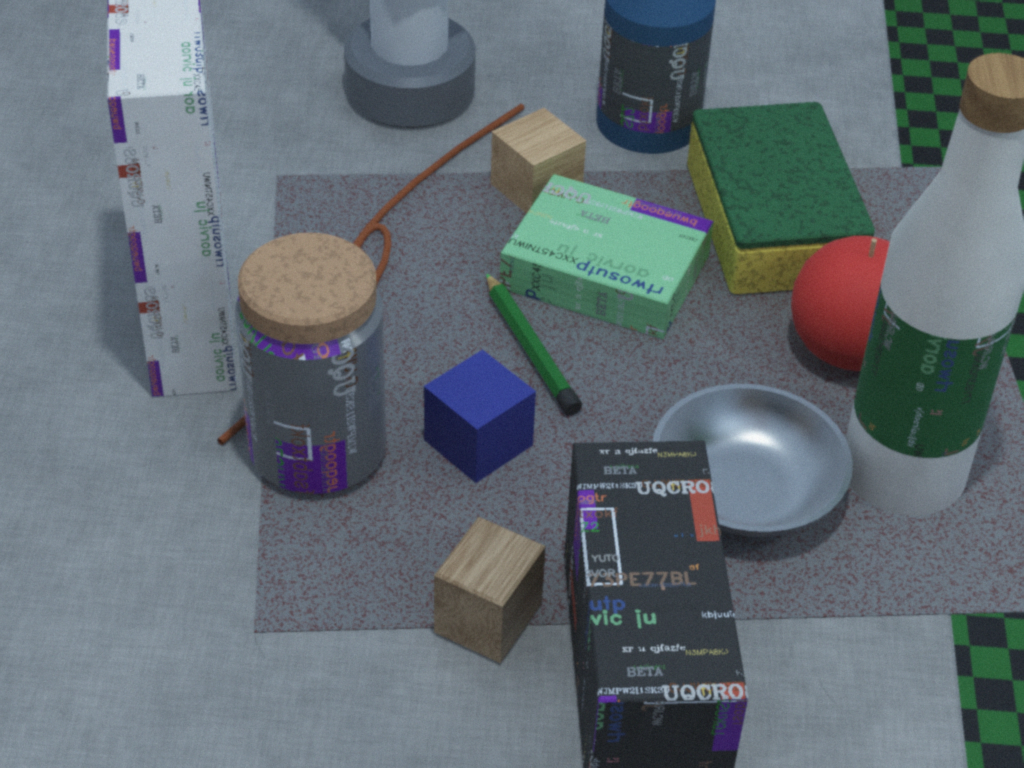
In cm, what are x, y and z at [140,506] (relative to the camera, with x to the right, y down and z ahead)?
(-17.3, 5.7, 88.4)

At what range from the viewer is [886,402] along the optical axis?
85.3 cm

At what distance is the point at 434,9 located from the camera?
105.5 centimetres

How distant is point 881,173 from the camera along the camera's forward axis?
1.07 metres

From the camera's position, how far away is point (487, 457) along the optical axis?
2.930 ft

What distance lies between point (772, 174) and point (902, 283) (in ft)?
0.70

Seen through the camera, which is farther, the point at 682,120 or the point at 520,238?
the point at 682,120

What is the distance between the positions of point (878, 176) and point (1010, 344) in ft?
4.11

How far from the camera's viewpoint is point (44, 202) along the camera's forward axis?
103.6cm

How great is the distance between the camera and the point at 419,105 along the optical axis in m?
1.08

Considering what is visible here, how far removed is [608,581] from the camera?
75.9 centimetres

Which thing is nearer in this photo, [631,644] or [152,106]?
[631,644]

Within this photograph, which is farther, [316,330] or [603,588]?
[316,330]

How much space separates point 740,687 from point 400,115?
471mm

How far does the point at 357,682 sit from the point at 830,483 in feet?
0.79

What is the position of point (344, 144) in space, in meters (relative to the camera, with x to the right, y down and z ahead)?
(-0.095, -0.136, 1.079)

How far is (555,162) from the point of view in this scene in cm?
102.2
